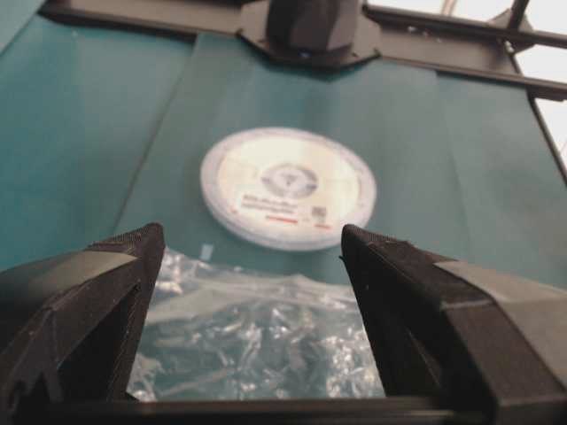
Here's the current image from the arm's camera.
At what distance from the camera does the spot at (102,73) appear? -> 63.8 centimeters.
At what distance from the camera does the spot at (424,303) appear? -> 9.4 centimeters.
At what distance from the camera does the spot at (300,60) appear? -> 68.2 centimeters.
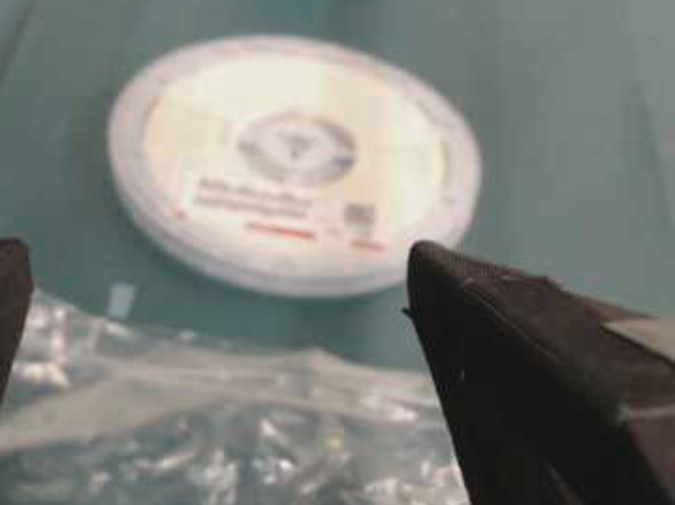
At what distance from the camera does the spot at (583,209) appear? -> 53.4 centimeters.
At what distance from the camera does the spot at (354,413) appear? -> 43.5 centimeters.
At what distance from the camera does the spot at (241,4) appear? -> 60.4 centimeters.
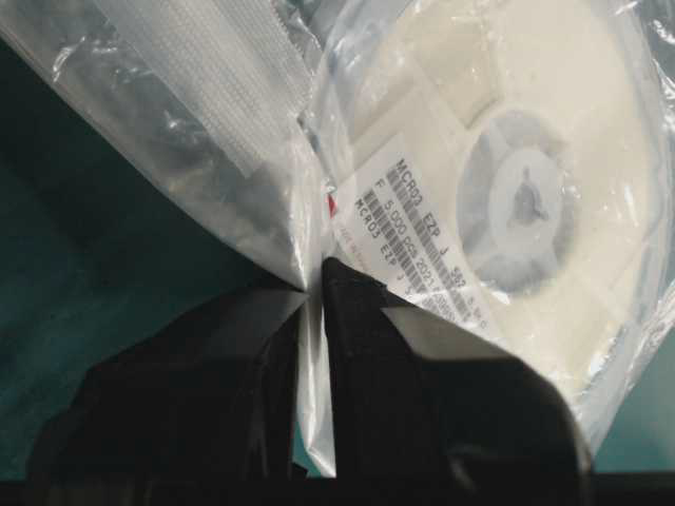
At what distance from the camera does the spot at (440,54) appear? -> 17.6 centimeters.
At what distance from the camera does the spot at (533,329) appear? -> 20.1 centimeters.
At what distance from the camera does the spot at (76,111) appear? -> 13.5 centimeters.
